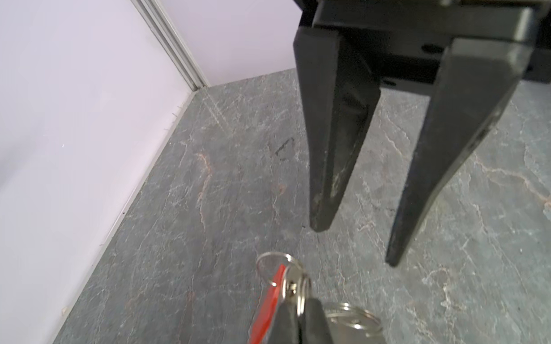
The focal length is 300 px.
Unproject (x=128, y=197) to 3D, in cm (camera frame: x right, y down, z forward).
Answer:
(-27.7, 4.2, 59.6)

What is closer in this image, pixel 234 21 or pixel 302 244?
pixel 302 244

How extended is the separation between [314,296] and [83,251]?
40.7 cm

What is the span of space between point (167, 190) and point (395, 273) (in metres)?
0.408

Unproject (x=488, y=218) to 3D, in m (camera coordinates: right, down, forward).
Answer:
(0.230, 0.046, 0.317)

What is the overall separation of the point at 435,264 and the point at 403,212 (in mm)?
249

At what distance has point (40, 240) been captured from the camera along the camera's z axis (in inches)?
19.08

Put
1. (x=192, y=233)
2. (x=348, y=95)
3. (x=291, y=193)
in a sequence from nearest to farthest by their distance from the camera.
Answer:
1. (x=348, y=95)
2. (x=291, y=193)
3. (x=192, y=233)

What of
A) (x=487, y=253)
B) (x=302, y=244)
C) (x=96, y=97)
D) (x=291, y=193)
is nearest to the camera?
(x=487, y=253)

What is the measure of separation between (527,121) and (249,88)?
0.502 m

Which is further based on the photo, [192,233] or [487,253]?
[192,233]

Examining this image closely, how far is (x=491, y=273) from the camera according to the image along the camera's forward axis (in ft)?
0.945

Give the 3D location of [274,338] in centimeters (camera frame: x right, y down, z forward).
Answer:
(0.0, 3.9, 7.9)

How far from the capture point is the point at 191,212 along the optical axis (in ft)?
1.657

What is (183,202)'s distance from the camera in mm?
527

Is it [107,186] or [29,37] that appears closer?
[29,37]

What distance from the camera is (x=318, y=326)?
0.082 metres

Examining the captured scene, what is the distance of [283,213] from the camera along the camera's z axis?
42.9 cm

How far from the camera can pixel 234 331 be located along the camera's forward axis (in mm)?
359

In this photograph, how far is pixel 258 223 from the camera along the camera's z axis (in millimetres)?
435

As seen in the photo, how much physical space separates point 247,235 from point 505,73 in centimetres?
38.1

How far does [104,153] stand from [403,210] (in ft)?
1.970

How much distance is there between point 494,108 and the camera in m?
0.085
